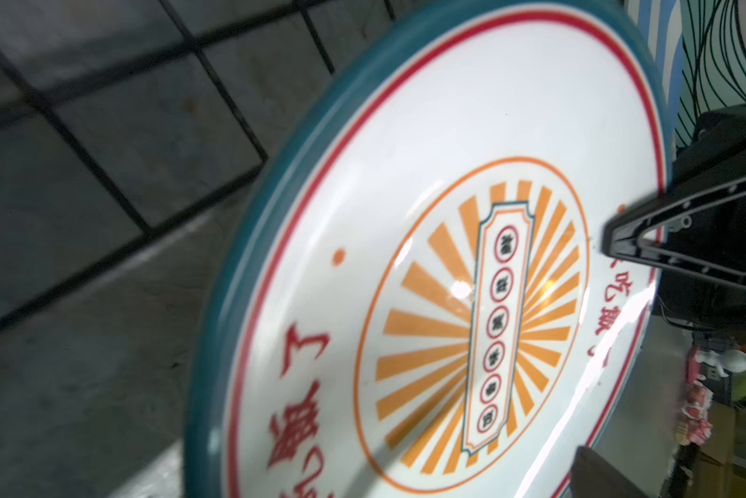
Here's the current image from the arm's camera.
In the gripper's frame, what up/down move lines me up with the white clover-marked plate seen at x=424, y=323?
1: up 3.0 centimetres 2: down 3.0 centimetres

1

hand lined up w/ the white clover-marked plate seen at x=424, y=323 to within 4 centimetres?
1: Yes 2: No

1

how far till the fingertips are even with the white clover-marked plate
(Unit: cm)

2.2 centimetres

